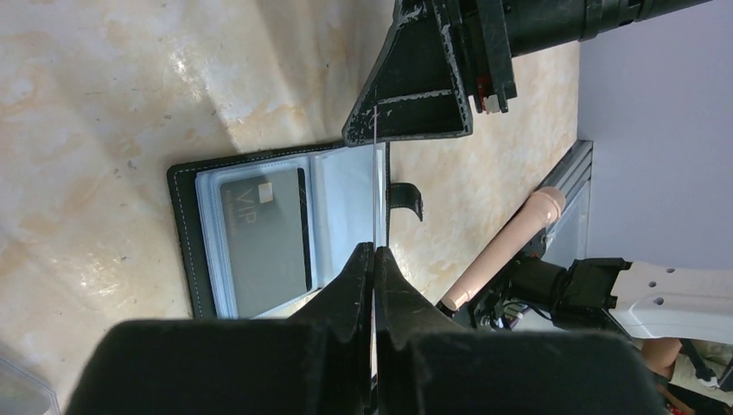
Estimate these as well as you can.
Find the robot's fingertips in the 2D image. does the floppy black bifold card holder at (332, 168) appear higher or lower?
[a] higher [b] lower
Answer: a
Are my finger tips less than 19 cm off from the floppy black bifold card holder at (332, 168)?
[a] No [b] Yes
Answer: b
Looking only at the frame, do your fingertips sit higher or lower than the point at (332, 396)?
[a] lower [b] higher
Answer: b
